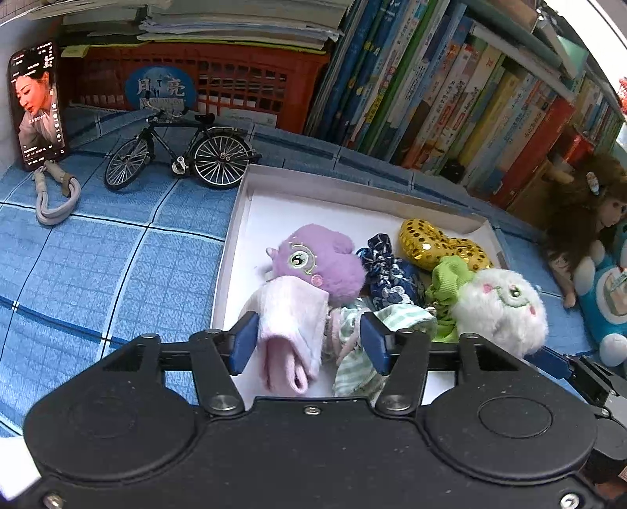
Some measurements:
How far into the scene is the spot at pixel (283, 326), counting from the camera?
15.4cm
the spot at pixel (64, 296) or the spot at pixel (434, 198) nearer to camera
The spot at pixel (64, 296)
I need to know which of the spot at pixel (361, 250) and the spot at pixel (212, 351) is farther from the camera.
The spot at pixel (361, 250)
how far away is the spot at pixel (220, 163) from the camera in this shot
29.7cm
